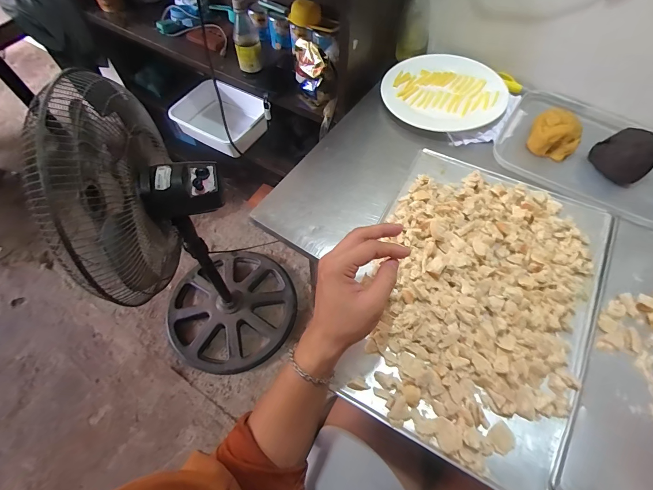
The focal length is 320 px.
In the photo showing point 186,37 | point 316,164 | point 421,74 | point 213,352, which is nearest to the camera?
point 316,164

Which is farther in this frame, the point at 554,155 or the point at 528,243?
the point at 554,155

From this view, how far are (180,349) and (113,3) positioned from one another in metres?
1.23

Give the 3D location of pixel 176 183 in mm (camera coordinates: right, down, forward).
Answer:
(-326, -134, 705)

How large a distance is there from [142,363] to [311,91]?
107.4cm

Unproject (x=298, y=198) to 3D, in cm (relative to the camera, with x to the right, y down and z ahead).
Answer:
(-4.7, -8.0, 55.4)

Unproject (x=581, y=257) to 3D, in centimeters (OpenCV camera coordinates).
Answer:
(38.5, 2.0, 48.9)

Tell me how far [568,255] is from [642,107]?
1.323ft

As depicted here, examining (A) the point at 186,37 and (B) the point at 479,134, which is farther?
(A) the point at 186,37

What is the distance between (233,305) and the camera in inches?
48.66

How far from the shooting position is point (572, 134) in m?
0.58

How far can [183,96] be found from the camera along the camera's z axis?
3.760 feet

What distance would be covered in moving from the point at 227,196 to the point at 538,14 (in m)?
1.38

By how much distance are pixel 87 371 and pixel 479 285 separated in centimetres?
134.2

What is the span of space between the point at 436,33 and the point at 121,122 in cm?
73.2

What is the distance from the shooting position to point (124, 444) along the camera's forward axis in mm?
1048

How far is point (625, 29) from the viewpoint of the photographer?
571 millimetres

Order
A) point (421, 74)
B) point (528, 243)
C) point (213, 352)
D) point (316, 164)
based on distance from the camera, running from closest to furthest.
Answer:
point (528, 243)
point (316, 164)
point (421, 74)
point (213, 352)

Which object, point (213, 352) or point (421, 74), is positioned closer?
point (421, 74)

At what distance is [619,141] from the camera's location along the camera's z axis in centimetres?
57.2

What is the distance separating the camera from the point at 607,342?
439 mm

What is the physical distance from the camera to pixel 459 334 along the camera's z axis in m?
0.43

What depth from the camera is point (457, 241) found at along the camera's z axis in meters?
0.50
